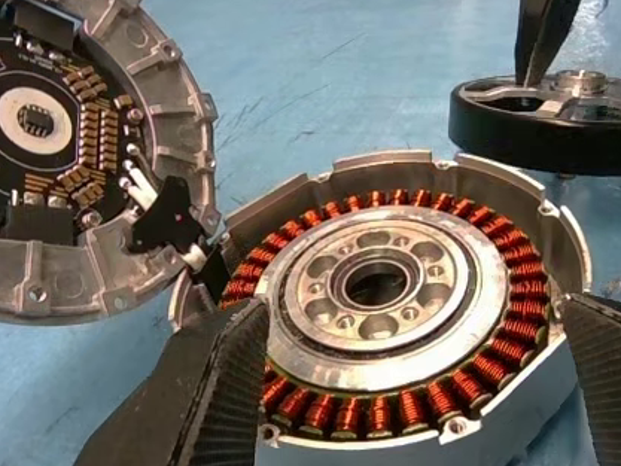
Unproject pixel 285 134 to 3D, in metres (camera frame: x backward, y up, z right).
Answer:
(-0.259, 0.042, -0.010)

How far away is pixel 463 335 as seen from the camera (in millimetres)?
119

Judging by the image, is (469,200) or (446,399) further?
(469,200)

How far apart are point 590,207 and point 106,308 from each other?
143 mm

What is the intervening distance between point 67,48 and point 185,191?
0.135 ft

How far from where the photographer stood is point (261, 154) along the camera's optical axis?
0.250 m

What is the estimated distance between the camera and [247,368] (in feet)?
0.316

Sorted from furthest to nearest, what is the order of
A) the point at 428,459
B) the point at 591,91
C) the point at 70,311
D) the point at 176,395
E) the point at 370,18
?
the point at 370,18 → the point at 591,91 → the point at 70,311 → the point at 428,459 → the point at 176,395

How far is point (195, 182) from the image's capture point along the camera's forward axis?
6.11 inches

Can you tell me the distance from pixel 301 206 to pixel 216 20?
0.278 metres

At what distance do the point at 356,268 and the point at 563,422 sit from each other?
6.0 centimetres

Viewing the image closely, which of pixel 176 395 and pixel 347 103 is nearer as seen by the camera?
pixel 176 395

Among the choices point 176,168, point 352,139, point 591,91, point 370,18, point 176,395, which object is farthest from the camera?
point 370,18

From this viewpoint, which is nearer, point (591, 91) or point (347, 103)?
point (591, 91)

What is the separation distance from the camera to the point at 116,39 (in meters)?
0.149

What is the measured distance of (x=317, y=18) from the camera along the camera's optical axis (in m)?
0.365

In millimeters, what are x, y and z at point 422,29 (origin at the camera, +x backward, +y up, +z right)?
(-315, 110, 61)

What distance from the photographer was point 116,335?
0.606ft

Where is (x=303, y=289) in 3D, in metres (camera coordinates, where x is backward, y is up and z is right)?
(-0.140, -0.014, -0.001)

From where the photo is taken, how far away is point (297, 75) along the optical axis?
1.003 ft

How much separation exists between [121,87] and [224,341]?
8.9 centimetres

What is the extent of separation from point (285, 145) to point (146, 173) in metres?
0.111

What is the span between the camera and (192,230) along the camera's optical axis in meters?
0.149
